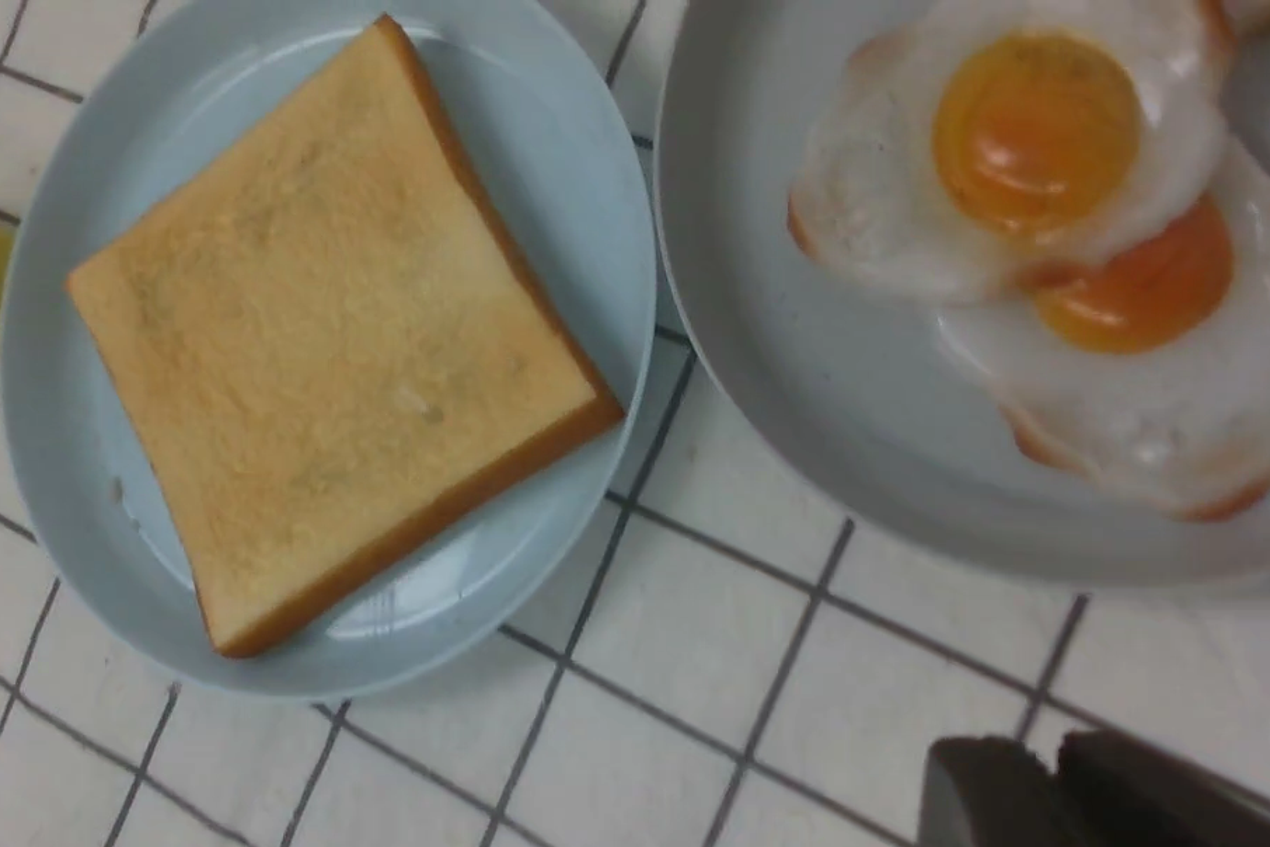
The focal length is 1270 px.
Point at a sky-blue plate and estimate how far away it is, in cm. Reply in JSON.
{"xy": [233, 51], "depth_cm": 34.9}
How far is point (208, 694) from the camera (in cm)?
34.0
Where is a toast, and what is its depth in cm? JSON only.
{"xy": [358, 380], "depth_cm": 30.9}
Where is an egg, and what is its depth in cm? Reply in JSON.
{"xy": [1148, 366], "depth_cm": 25.6}
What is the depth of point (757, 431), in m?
0.27
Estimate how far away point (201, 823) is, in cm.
33.6
